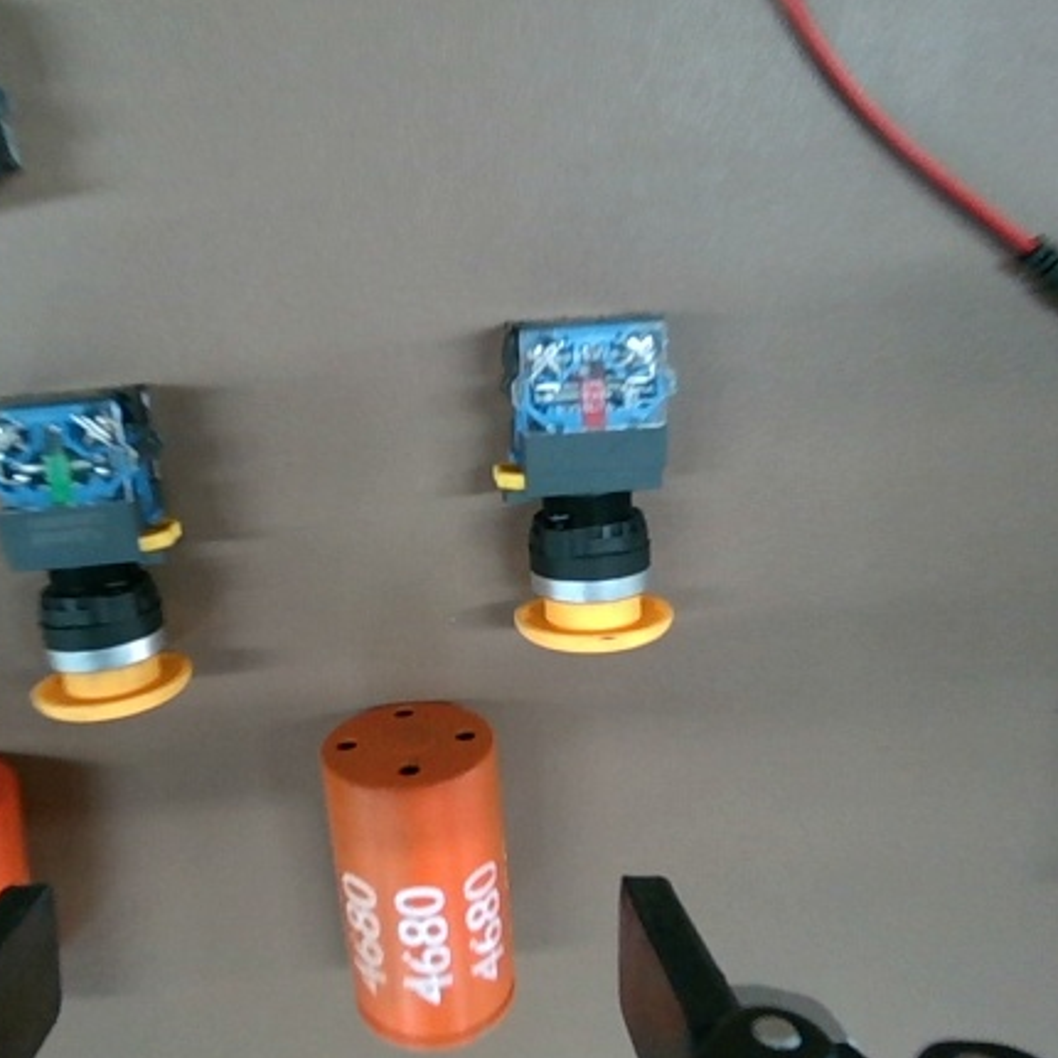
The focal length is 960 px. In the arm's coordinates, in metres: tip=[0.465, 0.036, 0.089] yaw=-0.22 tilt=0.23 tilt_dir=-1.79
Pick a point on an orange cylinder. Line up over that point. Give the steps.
Orange cylinder: at (409, 771)
Going straight down, the gripper lands at: (365, 652)
Gap right in the picture: about 0.011 m
Gap up in the picture: about -0.018 m
Picture right, in the arm's axes = (cos(yaw), sin(yaw)) = (cos(-0.22), sin(-0.22)) = (0.976, -0.218)
Picture up, in the arm's axes = (-sin(yaw), cos(yaw)) = (0.218, 0.976)
Move = gap right * picture right + gap up * picture up = 0.011 * (0.976, -0.218) + (-0.018) * (0.218, 0.976) = (0.007, -0.020) m
Target = tip + move = (0.465, 0.036) + (0.007, -0.020) = (0.472, 0.016) m
Length of the move = sqrt(0.007^2 + (-0.020)^2) = 0.021 m
Lined up before the move (within 0.02 m)? 0.021 >= 0.02, so no
